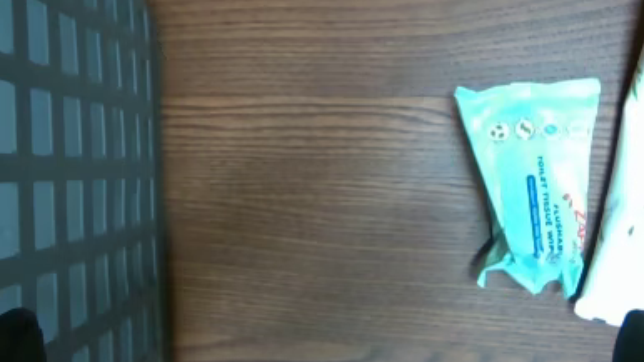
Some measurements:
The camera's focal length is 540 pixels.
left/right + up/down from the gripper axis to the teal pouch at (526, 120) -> It's 12.1 centimetres right and 5.2 centimetres down in the gripper's frame.
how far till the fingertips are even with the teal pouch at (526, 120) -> 22.0 centimetres in the pointing direction.
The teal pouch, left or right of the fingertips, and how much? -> From here, 12.1 centimetres right.
